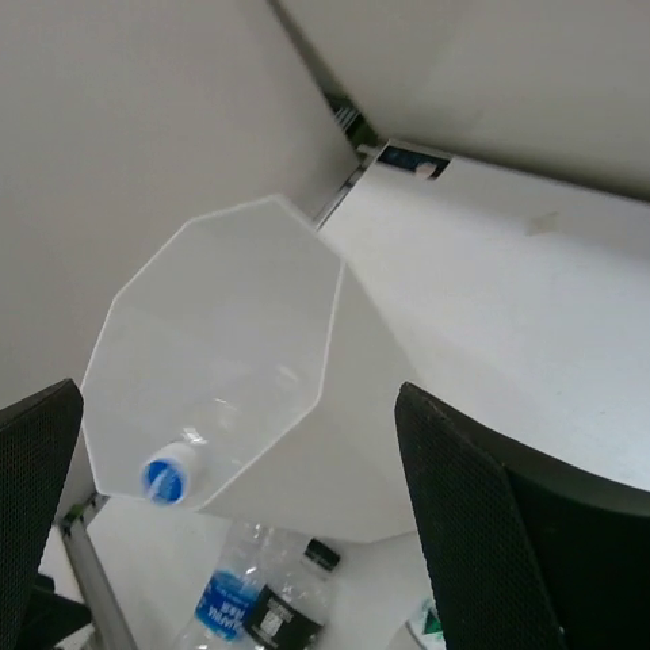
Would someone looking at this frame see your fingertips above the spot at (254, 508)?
yes
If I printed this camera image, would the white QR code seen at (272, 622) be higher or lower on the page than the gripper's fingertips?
lower
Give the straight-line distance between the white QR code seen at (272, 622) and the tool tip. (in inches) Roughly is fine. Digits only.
16
